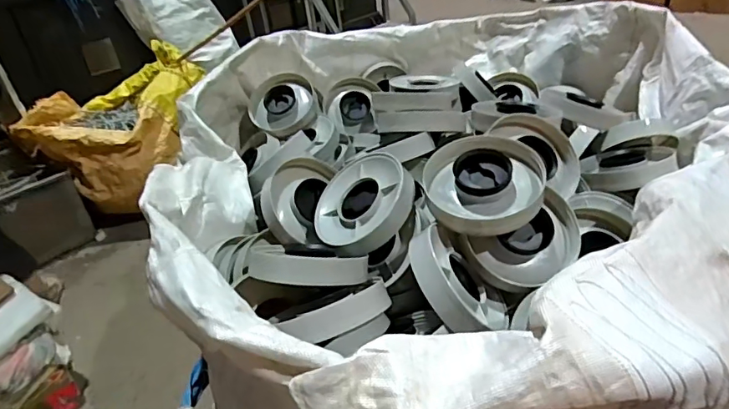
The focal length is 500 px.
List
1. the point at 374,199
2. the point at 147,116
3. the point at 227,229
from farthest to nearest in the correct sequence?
the point at 147,116 → the point at 227,229 → the point at 374,199

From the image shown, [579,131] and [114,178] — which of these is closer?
[579,131]

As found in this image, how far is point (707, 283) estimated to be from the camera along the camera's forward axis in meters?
0.465

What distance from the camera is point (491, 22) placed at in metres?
1.452

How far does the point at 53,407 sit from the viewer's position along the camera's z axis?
117.2 cm

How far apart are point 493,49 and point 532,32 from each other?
11.8 cm

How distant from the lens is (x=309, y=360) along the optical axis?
437 mm

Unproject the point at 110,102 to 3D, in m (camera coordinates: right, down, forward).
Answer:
(-1.045, -0.422, 2.065)

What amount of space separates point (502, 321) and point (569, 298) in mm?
222

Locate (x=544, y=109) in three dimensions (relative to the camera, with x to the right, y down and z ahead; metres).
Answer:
(0.332, -0.175, 0.925)

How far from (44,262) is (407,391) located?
177.3cm

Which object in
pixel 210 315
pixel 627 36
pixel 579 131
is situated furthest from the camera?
pixel 627 36

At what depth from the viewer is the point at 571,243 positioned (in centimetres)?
68.8

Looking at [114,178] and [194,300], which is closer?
[194,300]

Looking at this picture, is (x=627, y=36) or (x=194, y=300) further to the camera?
(x=627, y=36)

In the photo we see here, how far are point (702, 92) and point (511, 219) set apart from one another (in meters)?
0.628

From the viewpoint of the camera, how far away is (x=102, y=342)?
1.432m

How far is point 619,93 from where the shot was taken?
1.260m

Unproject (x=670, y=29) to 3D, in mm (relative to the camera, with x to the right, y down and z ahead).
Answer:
(665, -381, 1092)

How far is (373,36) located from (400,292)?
93.3 cm

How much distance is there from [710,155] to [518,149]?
1.309ft

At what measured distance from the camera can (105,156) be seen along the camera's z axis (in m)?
1.718

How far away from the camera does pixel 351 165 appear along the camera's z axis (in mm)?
788
